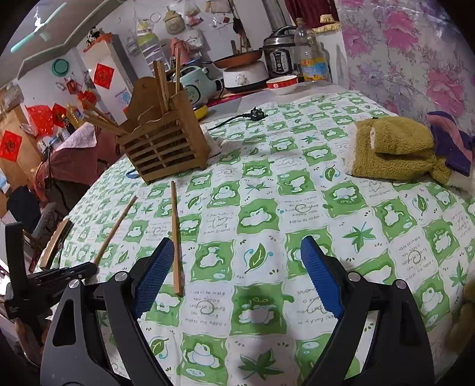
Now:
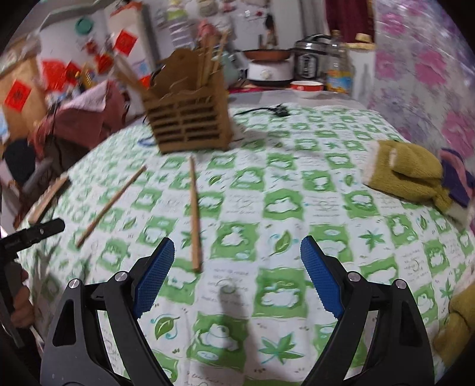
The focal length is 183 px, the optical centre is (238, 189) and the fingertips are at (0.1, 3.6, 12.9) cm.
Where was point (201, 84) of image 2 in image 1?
[164, 110]
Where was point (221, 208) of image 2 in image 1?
[199, 229]
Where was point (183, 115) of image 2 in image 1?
[155, 143]
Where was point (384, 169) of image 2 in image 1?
[365, 152]
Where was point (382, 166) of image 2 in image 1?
[363, 150]
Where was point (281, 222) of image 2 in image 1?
[255, 235]
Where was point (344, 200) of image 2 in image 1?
[324, 198]
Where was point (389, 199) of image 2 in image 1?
[377, 185]
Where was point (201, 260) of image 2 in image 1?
[183, 284]
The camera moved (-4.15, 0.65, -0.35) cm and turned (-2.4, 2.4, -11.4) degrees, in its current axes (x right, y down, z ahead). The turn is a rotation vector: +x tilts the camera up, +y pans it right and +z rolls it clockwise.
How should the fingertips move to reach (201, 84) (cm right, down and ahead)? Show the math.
In image 1: (164, 110)
Lens distortion: too large to triangulate
Depth ≈ 24.5 cm
Right of the camera ≈ -5.7 cm
Down from the camera ≈ -16.3 cm
From the fingertips = (right, down, depth) - fingertips = (-5.7, -16.3, 24.5) - (0.1, 3.6, 12.9) = (-5.8, -19.9, 11.6) cm
Between the fingers? no
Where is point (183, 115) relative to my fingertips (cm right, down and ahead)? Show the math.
In image 1: (155, 143)
Lens distortion: large, but it has little effect on this depth
Without the rotation = (155, 143) rotated by (2.4, -2.4, 11.4) degrees = (156, 117)
Parallax in x = 156 - 183 = -27 px
Pixels from centre = 156 - 238 = -82 px
Depth = (focal length × move right - pixels from centre × move ahead) / parallax = (183 × (-4.15) - (-82) × (-0.35)) / (-27) = (-759.45 - 28.7) / (-27) = -788.15 / (-27) = 29.2 cm
Right of the camera ≈ -9.6 cm
Down from the camera ≈ -13.1 cm
From the fingertips = (right, down, depth) - fingertips = (-9.6, -13.1, 29.2) - (0.1, 3.6, 12.9) = (-9.7, -16.7, 16.3) cm
Between the fingers? no
